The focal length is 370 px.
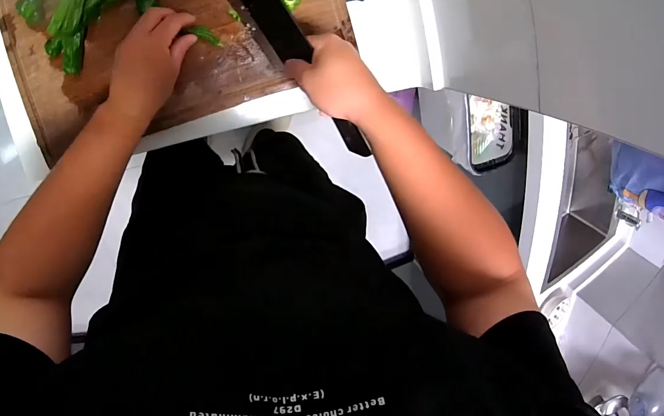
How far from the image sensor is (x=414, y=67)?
506 millimetres

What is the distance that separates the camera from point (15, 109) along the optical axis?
335mm

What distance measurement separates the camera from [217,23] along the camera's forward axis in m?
0.37

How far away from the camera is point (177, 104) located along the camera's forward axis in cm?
39.8

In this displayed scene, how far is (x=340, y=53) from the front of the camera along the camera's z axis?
0.32m

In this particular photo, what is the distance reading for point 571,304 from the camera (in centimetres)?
88.7

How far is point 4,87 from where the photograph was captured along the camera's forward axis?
0.33 m

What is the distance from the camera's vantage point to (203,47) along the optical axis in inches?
14.90

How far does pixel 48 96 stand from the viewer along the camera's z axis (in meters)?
0.33
